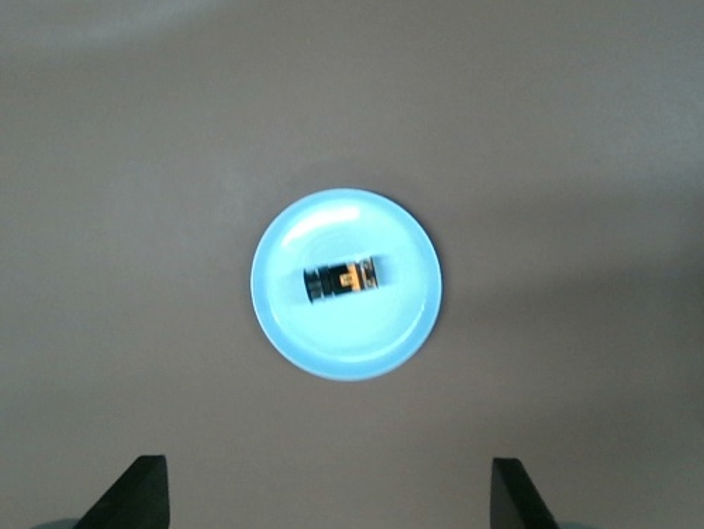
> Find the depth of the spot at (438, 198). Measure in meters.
approx. 0.527m
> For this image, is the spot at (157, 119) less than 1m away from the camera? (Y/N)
Y
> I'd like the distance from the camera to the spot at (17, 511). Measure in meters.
approx. 0.618m
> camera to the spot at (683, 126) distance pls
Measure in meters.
approx. 0.493m
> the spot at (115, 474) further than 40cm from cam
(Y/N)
Y
